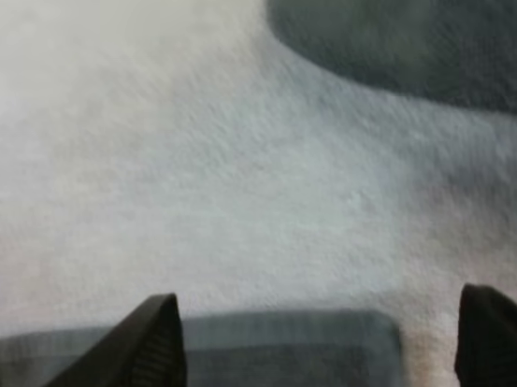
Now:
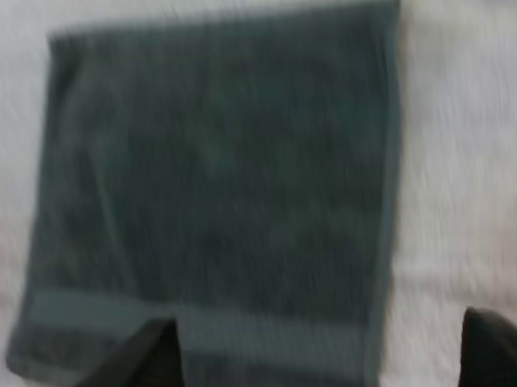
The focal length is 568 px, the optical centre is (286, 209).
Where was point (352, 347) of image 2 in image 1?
out of view
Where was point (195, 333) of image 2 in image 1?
out of view
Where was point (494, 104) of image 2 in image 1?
out of view
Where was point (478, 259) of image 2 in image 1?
out of view
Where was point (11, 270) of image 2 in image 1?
out of view
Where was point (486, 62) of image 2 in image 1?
out of view
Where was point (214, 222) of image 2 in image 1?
out of view
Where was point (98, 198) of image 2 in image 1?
out of view
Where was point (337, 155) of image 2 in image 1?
out of view
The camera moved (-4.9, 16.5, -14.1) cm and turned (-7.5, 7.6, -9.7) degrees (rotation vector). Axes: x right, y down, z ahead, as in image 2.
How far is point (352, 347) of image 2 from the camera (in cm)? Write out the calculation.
Match in image 1: out of view, so can't triangulate
Estimated depth ≈ 33.5 cm
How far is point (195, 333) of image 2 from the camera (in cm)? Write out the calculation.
Match in image 1: out of view, so can't triangulate
Estimated depth ≈ 38.0 cm
